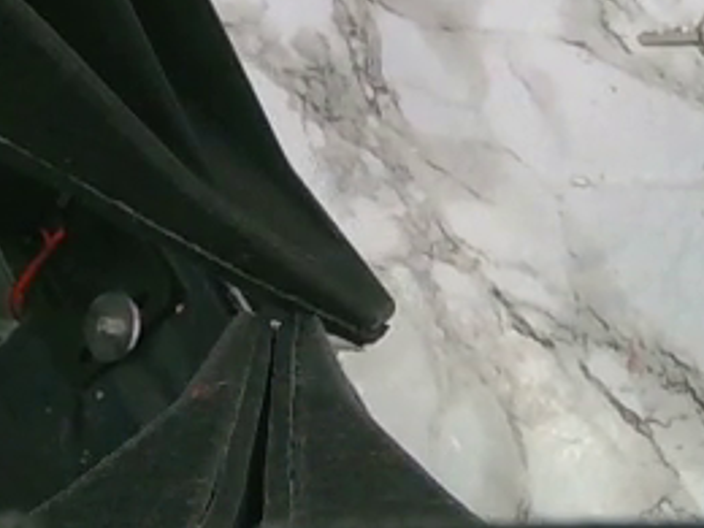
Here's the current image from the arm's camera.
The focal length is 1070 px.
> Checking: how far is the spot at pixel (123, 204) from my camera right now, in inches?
About 5 in.
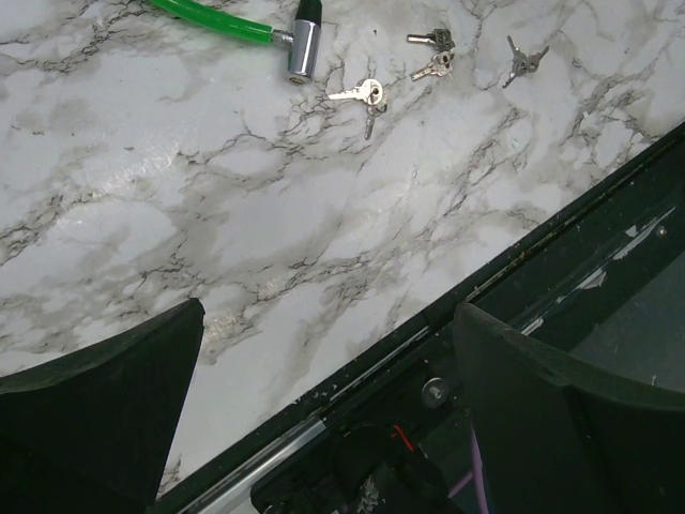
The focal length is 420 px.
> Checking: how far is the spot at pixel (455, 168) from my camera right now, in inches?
About 15 in.
